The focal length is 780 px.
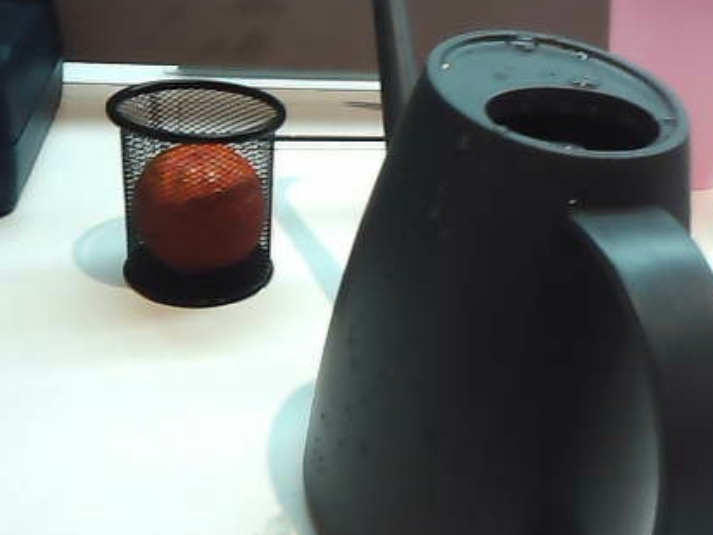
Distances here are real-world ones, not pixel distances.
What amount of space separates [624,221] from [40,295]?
1.024 ft

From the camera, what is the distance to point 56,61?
0.625m

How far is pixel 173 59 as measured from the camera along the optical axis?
0.726 m

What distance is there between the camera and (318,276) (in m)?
0.447

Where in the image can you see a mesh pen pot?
(197, 195)

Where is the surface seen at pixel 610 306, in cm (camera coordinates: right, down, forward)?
(6.6, 1.0, 20.3)

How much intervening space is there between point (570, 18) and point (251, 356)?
1.796 ft

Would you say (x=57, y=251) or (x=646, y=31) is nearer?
(x=57, y=251)

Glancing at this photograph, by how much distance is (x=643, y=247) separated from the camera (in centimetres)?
19.0

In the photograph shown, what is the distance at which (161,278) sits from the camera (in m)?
0.415

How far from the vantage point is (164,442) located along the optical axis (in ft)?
1.062

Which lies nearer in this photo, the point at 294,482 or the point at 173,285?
the point at 294,482

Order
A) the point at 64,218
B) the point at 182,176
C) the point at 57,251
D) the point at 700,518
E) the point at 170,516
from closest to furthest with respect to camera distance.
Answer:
1. the point at 700,518
2. the point at 170,516
3. the point at 182,176
4. the point at 57,251
5. the point at 64,218

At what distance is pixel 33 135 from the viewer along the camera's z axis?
0.527 m

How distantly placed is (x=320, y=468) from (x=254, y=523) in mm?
36

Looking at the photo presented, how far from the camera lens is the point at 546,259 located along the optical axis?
0.203 m

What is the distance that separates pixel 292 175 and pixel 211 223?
17.4cm

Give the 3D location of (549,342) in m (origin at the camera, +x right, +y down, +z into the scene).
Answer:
(0.052, 0.020, 0.208)
